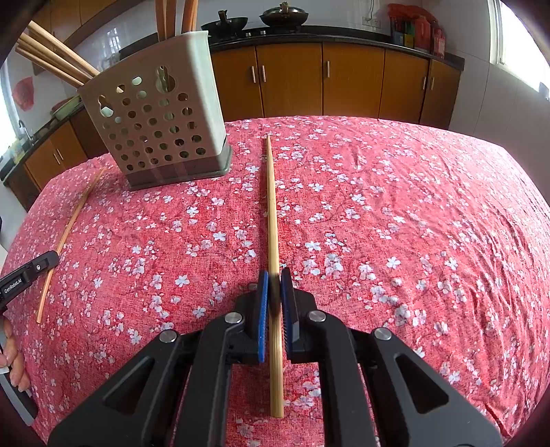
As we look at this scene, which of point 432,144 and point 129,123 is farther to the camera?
point 432,144

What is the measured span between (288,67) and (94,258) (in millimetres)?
1286

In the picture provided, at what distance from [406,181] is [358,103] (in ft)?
4.300

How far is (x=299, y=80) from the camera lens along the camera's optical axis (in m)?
1.058

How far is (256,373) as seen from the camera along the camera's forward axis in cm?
9.5

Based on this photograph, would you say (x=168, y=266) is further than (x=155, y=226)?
No

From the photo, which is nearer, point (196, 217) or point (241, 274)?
point (241, 274)

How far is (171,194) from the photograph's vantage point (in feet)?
0.655

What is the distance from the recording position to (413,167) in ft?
0.658

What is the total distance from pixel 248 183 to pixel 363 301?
0.141m

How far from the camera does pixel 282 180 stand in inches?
7.73

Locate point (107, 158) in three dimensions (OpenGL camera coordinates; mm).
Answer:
(-314, 121, -293)

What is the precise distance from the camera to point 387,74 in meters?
0.980

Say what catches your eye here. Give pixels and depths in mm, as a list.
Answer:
- holder (161,120): 154 mm

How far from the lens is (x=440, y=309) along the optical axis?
10.1 cm

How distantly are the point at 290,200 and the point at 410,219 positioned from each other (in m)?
0.107

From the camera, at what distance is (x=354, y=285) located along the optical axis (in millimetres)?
123

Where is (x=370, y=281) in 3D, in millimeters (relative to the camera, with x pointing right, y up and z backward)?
(62, -38, -124)
